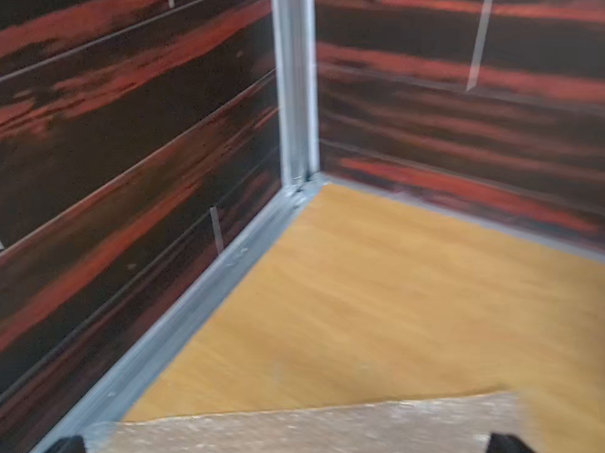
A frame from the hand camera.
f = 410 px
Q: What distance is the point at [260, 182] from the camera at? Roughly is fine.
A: 58 cm
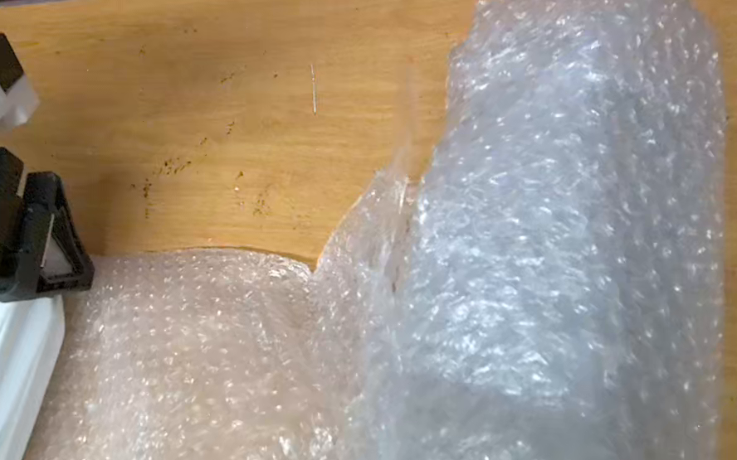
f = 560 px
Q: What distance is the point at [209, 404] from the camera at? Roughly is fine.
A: 29 cm
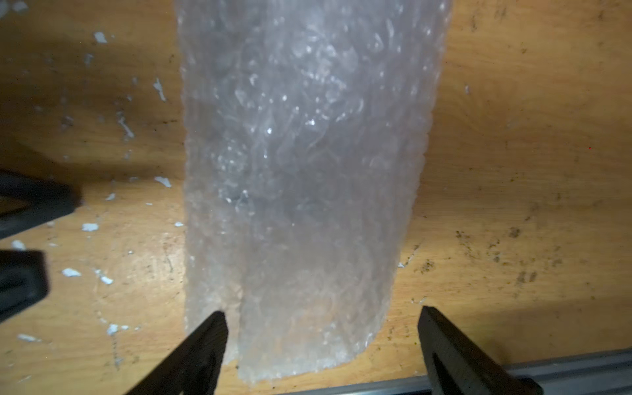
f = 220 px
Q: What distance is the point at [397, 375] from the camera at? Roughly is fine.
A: 19 cm
